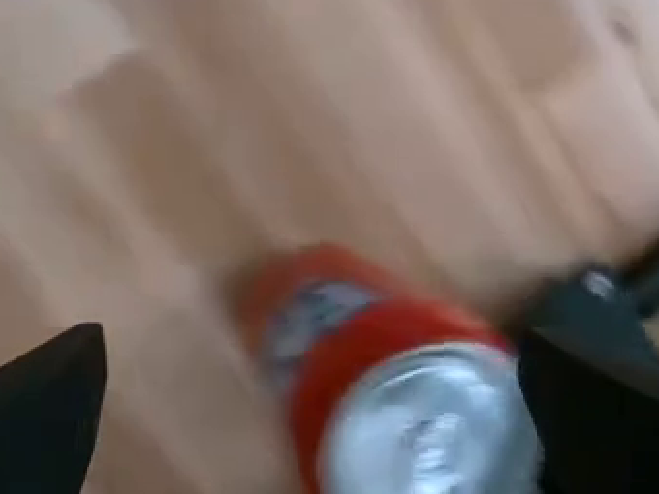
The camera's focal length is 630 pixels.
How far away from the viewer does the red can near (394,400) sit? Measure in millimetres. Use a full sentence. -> The red can near (394,400) has a depth from the camera of 145 mm.
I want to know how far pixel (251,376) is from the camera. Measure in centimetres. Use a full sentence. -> Pixel (251,376) appears at a camera distance of 27.0 cm.
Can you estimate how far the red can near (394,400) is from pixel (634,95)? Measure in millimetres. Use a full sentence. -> Measured point to point, pixel (634,95) and the red can near (394,400) are 220 mm apart.
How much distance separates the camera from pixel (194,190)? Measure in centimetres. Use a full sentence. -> Seen from the camera, pixel (194,190) lies at a depth of 25.1 cm.
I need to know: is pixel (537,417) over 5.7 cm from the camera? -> Yes
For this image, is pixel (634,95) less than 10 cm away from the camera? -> No
